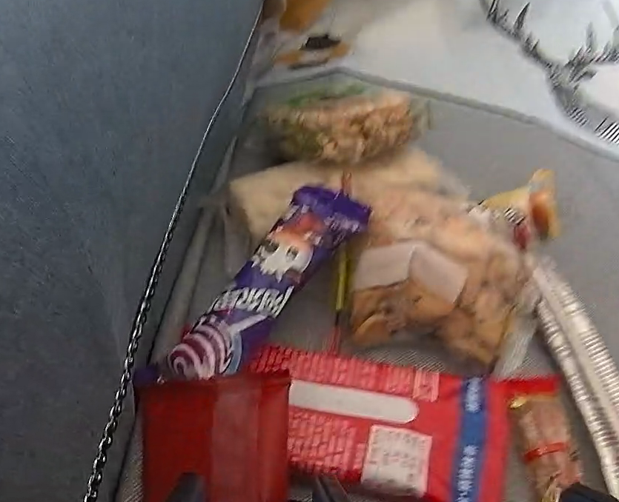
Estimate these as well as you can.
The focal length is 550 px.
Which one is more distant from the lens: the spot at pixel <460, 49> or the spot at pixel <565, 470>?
The spot at pixel <460, 49>

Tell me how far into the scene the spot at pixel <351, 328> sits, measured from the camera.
234mm

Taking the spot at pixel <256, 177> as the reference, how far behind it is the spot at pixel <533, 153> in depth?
89mm

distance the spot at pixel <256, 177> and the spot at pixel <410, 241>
90mm

